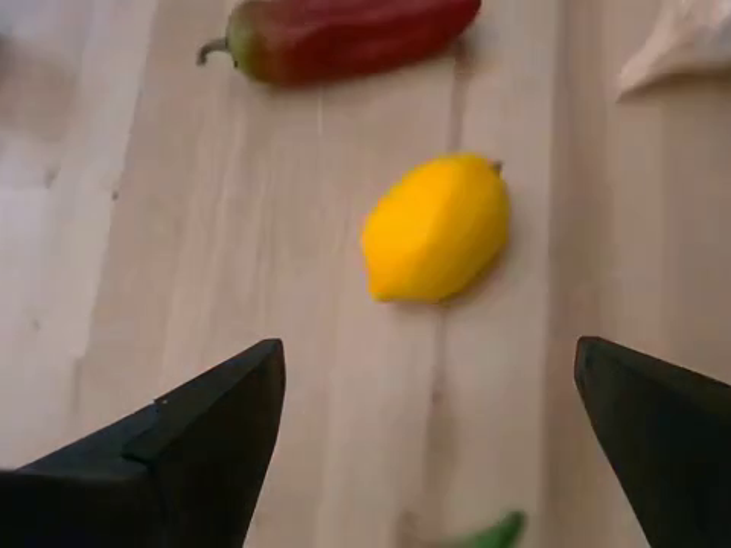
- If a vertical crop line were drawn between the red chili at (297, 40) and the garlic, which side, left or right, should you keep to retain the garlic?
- right
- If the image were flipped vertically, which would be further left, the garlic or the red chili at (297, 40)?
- the red chili
